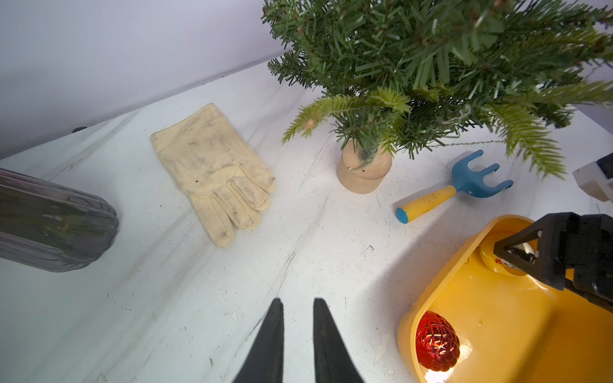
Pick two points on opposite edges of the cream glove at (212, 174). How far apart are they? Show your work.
Real size ≈ 12.9 cm
Edges: (184, 193), (251, 149)
Apparent size = √((251 − 184)² + (193 − 149)²) = 80 px
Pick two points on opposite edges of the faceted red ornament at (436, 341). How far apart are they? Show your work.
Real size ≈ 4.6 cm
Edges: (416, 341), (458, 341)
Apparent size = 458 − 416 = 42 px
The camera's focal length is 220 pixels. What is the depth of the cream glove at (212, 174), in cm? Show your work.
Distance = focal length × real size ÷ apparent size = 220 × 12.9 ÷ 80 = 35.5 cm
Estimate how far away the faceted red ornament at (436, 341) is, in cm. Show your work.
Distance = focal length × real size ÷ apparent size = 220 × 4.6 ÷ 42 = 24.1 cm
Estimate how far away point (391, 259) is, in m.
0.32
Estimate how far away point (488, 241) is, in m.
0.31
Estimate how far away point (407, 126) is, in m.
0.18
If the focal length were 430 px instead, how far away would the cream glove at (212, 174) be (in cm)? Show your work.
Distance = focal length × real size ÷ apparent size = 430 × 12.9 ÷ 80 = 69.3 cm
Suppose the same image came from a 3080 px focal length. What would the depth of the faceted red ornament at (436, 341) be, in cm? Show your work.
Distance = focal length × real size ÷ apparent size = 3080 × 4.6 ÷ 42 = 337.3 cm
